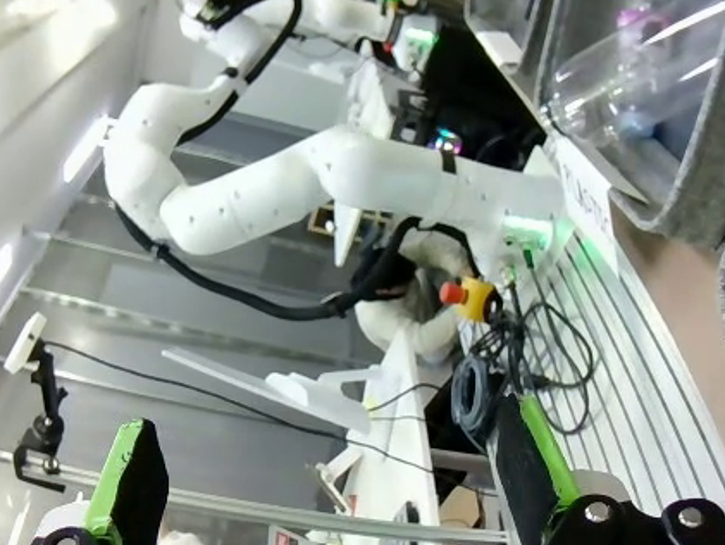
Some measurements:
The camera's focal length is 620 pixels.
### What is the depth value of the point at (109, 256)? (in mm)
roughly 4290 mm

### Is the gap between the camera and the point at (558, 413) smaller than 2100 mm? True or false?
true

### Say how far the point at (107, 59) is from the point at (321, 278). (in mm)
roughly 2522 mm

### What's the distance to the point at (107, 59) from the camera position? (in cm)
roughly 462.7 cm

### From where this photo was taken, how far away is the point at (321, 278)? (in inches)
roughly 199.0 in

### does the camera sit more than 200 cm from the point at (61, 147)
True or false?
true

